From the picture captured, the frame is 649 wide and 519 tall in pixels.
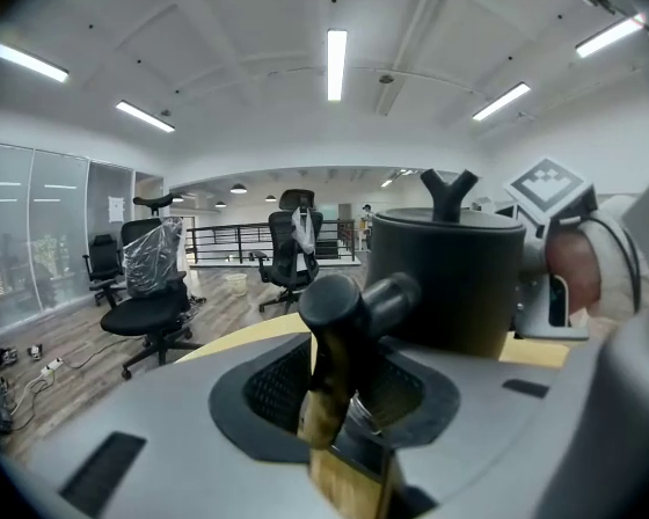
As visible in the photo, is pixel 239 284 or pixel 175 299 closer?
pixel 175 299

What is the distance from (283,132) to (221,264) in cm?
342.3

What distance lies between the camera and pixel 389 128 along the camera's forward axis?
3.084 metres

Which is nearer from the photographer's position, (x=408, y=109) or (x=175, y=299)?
(x=175, y=299)

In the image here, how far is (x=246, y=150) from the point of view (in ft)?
10.794

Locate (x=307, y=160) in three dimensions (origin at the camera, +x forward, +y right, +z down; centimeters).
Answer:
(333.0, -36.9, -208.3)

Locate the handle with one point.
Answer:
(333, 353)

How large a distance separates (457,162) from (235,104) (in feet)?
17.163

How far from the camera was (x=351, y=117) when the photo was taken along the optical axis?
10.021 ft

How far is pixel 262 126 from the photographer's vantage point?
3.132 metres

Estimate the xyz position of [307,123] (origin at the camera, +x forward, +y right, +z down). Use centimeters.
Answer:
(311.2, -38.8, -291.6)

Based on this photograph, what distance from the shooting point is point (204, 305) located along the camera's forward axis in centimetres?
192.2

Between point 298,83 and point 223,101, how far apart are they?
1.663 metres

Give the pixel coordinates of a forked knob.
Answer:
(447, 190)

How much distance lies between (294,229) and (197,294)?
195.5 centimetres

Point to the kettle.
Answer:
[452, 279]

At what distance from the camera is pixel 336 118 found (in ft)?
10.075

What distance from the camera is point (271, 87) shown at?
233.9 centimetres

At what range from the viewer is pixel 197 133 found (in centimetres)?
313.0

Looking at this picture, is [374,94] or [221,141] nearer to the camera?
[374,94]
